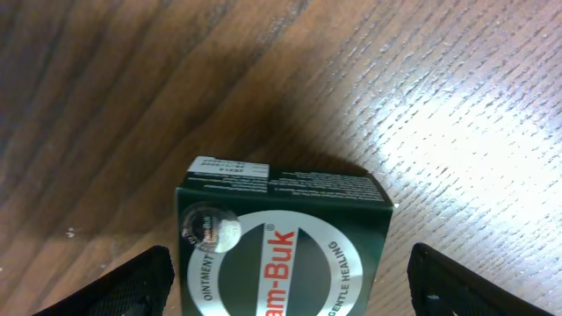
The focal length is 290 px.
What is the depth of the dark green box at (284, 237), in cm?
8.6
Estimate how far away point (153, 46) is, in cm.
8.7
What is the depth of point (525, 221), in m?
0.114
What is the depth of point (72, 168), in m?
0.101
